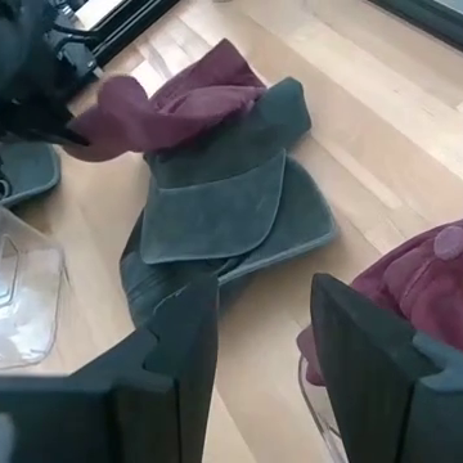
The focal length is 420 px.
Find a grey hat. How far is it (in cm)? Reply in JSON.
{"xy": [237, 216], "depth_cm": 39.0}
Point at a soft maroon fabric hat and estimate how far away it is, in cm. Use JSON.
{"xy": [131, 122], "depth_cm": 38.6}
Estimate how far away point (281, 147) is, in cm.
42.2
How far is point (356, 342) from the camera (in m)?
0.079
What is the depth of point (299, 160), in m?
0.433
